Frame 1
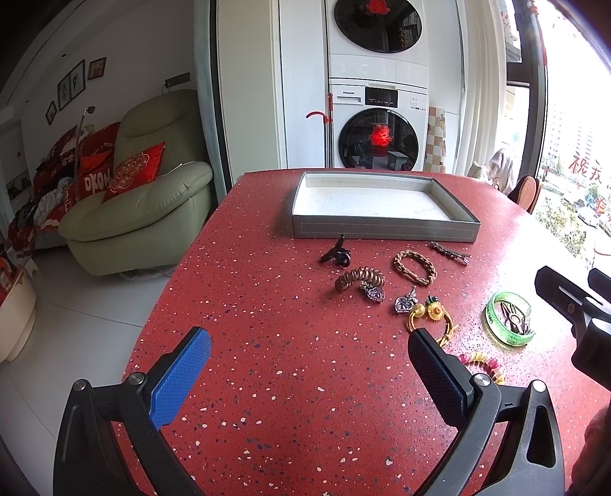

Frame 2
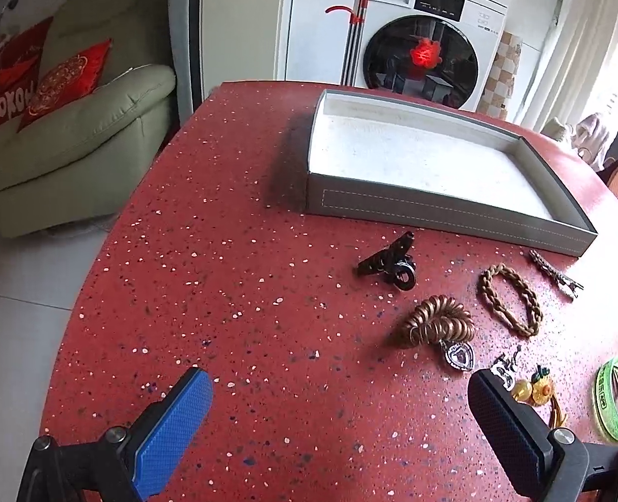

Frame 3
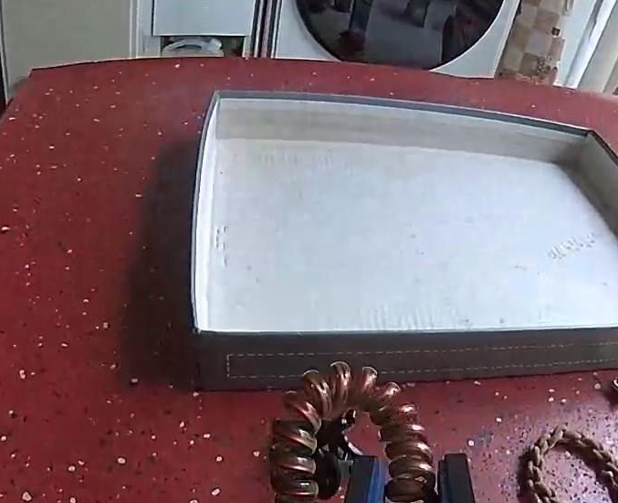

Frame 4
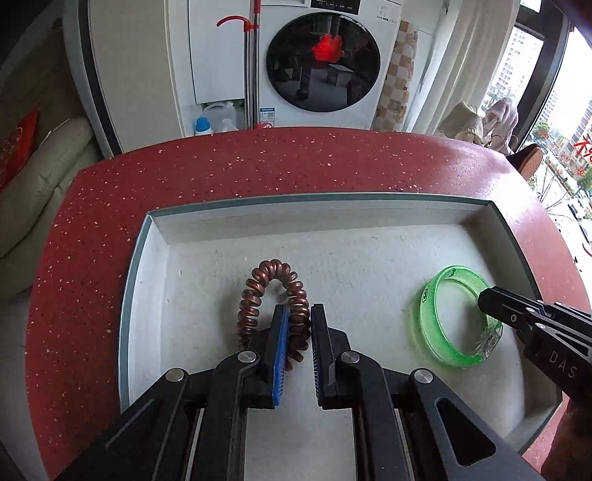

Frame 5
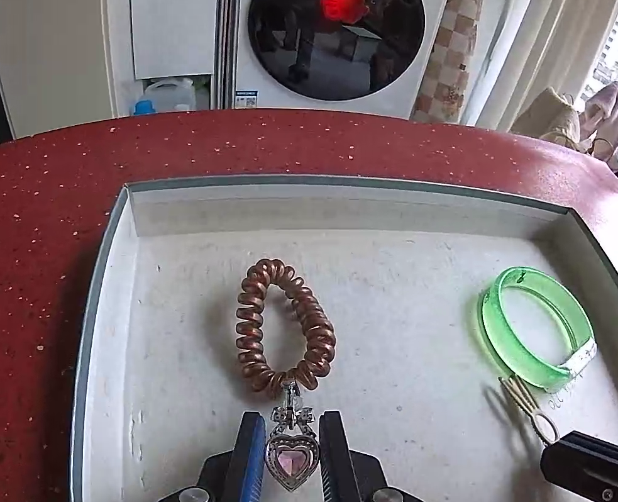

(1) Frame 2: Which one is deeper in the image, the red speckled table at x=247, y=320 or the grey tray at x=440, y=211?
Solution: grey tray
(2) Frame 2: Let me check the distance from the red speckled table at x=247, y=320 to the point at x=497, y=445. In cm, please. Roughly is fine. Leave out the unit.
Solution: 14
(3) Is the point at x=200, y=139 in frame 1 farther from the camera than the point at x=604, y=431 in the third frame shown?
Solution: Yep
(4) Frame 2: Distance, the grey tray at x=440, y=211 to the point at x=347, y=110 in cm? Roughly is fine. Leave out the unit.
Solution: 22
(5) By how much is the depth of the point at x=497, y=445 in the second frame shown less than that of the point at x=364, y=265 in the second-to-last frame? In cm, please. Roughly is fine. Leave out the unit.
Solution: 9
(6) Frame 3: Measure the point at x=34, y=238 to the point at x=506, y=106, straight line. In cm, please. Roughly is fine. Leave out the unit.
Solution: 41
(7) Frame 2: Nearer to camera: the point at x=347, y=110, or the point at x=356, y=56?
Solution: point at x=347, y=110
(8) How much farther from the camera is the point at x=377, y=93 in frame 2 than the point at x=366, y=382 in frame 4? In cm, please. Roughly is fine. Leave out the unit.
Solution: 41
